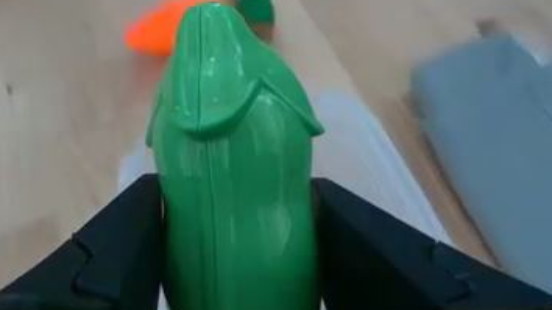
How far is the surface at [537, 298] from where the picture was taken?
A) 11.5 cm
B) 4.0 cm
C) 6.8 cm
Answer: C)
depth check: the long green pod located at [234, 207] beyond the surface at [479, 97]?
A) No
B) Yes
Answer: A)
What's the camera depth reading for the surface at [387, 42]?
A) 32.0 cm
B) 21.9 cm
C) 14.9 cm
Answer: A)
So how far away from us is the surface at [103, 240] in this picture?
A) 14.6 cm
B) 55.8 cm
C) 28.5 cm
D) 7.4 cm
Answer: D)
